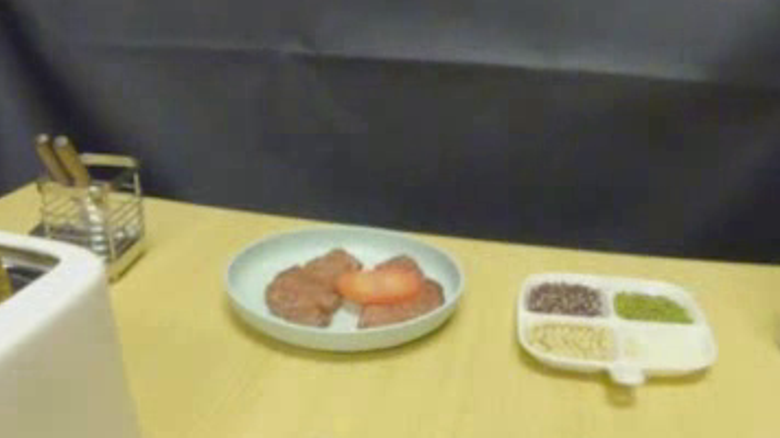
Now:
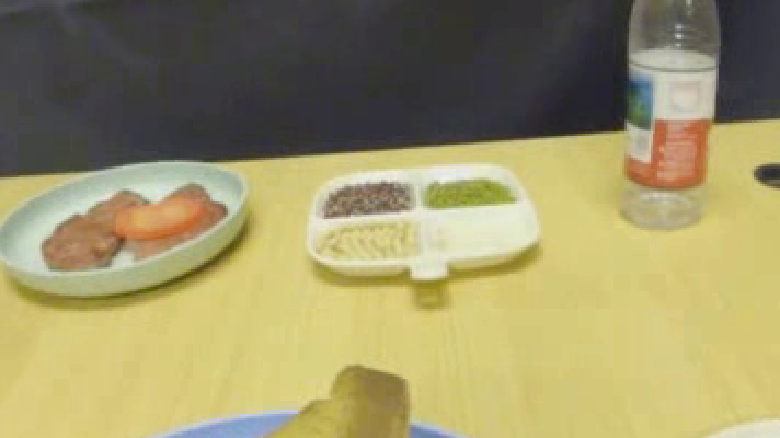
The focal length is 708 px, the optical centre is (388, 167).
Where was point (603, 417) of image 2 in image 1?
out of view
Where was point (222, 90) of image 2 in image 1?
[426, 163]
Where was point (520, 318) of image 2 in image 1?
[692, 424]
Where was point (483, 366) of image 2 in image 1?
out of view
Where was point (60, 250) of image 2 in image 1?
[285, 299]
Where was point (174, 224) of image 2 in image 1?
[395, 294]
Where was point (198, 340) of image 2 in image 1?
[422, 407]
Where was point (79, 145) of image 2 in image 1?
[283, 191]
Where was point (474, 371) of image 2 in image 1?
out of view
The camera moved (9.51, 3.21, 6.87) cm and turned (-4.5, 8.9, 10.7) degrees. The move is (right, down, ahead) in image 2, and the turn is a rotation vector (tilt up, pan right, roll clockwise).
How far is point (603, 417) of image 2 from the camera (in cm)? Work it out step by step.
In image 1: out of view, so can't triangulate
Estimated depth ~ 30.0 cm
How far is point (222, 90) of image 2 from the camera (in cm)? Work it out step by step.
In image 1: (426, 163)
Lens distortion: too large to triangulate
Estimated depth ~ 78.3 cm
